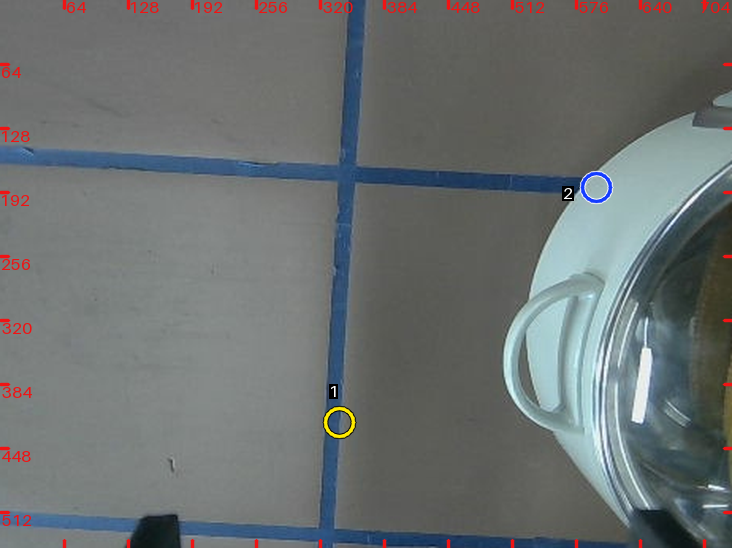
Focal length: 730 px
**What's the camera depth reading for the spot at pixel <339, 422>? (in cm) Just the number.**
47.0

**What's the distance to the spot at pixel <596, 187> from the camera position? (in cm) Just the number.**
39.2

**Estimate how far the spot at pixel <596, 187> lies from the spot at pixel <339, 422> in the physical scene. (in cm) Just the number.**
21.3

